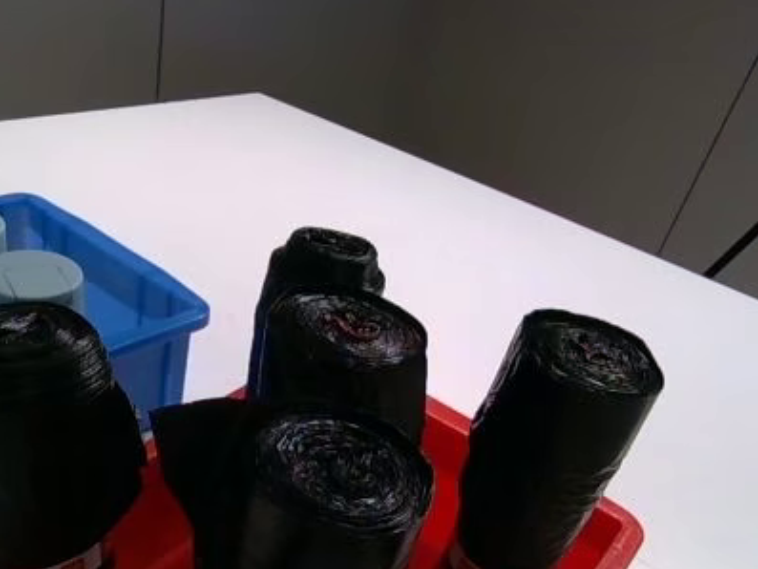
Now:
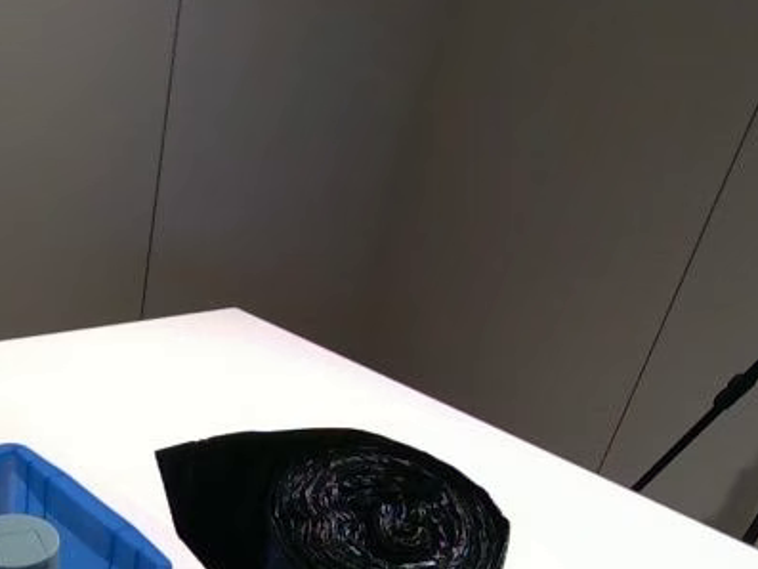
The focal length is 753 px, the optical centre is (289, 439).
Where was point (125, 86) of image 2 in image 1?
out of view
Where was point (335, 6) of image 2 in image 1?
out of view
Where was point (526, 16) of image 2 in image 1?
out of view
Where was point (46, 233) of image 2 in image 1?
[45, 29]
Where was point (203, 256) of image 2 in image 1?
[217, 57]
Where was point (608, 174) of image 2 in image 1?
out of view
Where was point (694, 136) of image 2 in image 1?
out of view
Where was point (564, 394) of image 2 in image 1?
[607, 208]
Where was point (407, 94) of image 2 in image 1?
out of view
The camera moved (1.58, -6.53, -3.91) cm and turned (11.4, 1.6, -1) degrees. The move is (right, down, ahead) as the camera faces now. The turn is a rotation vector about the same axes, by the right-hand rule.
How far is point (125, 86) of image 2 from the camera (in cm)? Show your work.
Same point in image 1: out of view, so can't triangulate
Depth by eye ≈ 156.6 cm
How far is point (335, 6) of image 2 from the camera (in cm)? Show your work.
Same point in image 1: out of view, so can't triangulate
Depth by eye ≈ 184.7 cm
